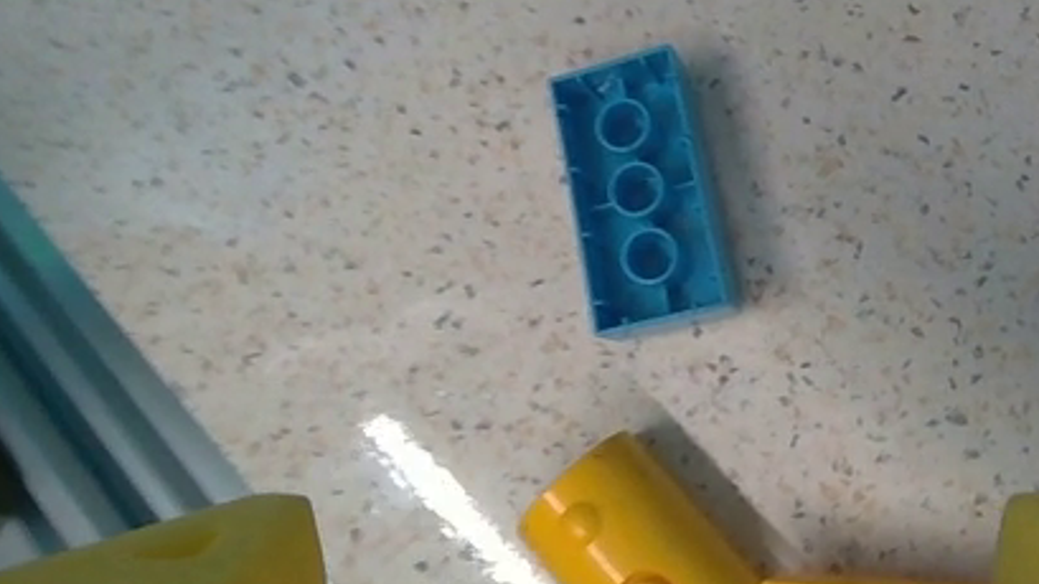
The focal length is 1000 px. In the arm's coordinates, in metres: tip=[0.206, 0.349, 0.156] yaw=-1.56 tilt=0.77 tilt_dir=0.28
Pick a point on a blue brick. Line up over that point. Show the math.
Blue brick: pixel (646, 191)
Going straight down, the gripper lands at: (811, 490)
Offset right in the image ≈ -0.033 m
Offset up in the image ≈ 0.068 m
Image right, in the arm's axes = (cos(yaw), sin(yaw)) = (cos(-1.56), sin(-1.56)) = (0.011, -1.000)
Image up, in the arm's axes = (-sin(yaw), cos(yaw)) = (1.000, 0.011)
Move = offset right · image right + offset up · image up = -0.033 · (0.011, -1.000) + 0.068 · (1.000, 0.011) = (0.068, 0.034) m
New position = tip + move = (0.206, 0.349) + (0.068, 0.034) = (0.274, 0.383) m
Distance to move = √(0.068² + 0.034²) = 0.076 m
Lined up already (within 0.02 m)? 0.076 ≥ 0.02, so no
